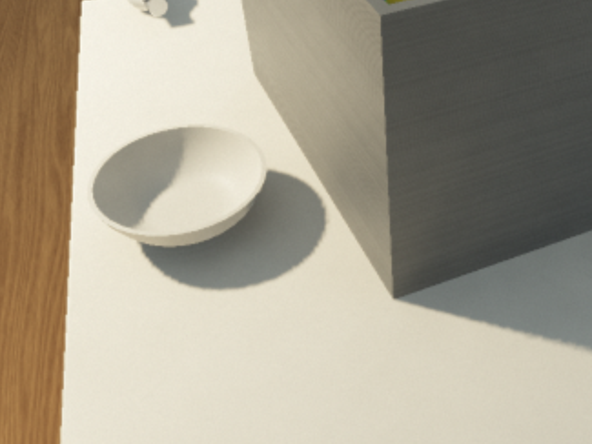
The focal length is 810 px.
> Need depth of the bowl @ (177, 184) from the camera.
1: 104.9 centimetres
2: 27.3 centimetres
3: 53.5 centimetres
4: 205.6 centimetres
3: 53.5 centimetres
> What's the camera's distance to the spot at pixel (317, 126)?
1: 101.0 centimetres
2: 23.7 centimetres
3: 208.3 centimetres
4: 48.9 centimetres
4: 48.9 centimetres
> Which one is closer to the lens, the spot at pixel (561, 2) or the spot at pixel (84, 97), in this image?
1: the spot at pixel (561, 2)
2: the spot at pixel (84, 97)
1: the spot at pixel (561, 2)
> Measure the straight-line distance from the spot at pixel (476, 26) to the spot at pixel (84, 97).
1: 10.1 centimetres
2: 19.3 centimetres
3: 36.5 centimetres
3: 36.5 centimetres
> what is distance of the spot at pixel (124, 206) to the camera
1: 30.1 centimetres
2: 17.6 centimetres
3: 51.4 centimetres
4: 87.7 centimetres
3: 51.4 centimetres
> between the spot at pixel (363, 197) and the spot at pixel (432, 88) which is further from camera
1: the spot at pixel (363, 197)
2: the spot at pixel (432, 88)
1: the spot at pixel (363, 197)
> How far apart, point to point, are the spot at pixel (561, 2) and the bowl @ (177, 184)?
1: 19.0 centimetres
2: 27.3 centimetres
2: 27.3 centimetres
